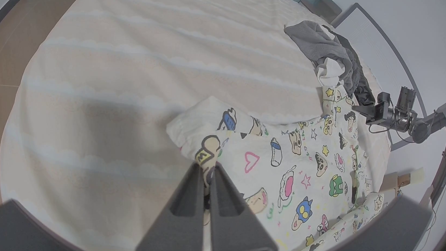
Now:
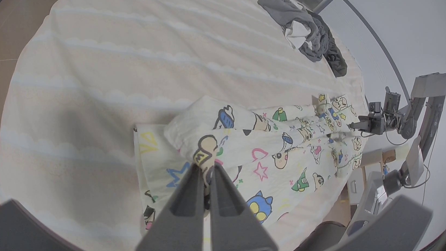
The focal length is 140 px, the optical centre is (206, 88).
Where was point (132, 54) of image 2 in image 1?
[129, 178]
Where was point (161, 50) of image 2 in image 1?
[170, 166]
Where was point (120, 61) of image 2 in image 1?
[115, 193]
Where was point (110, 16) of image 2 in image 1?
[91, 100]
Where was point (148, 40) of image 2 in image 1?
[149, 149]
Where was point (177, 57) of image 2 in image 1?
hidden
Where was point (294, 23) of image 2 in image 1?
[328, 60]
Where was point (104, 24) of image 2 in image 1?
[84, 119]
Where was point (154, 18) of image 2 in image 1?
[156, 98]
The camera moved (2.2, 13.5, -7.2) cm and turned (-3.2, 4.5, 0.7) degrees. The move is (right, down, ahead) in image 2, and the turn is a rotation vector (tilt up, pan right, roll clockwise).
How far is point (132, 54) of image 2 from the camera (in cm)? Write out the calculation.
Same point in image 1: (129, 178)
Lens distortion: too large to triangulate
Depth by eye ~ 18.6 cm
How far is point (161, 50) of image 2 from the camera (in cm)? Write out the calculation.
Same point in image 1: (170, 166)
Lens distortion: too large to triangulate
Depth by eye ~ 20.9 cm
